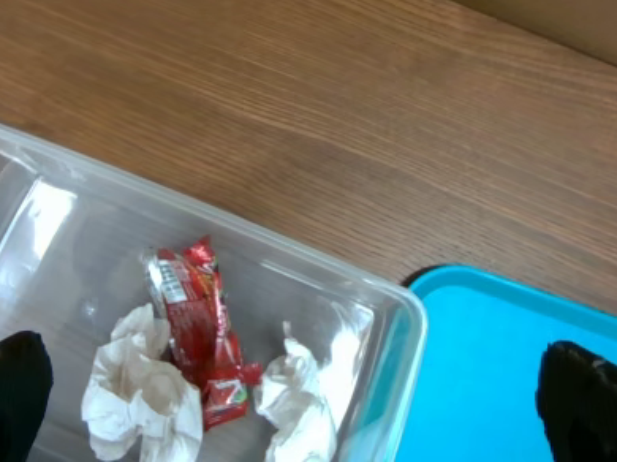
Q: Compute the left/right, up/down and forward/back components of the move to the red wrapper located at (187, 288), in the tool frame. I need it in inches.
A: Using the gripper's own axes, the move from the fingertips to the red wrapper located at (187, 288) is 3.0 inches to the left, 6.1 inches down and 8.6 inches forward.
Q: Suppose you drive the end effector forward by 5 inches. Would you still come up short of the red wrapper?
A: Yes.
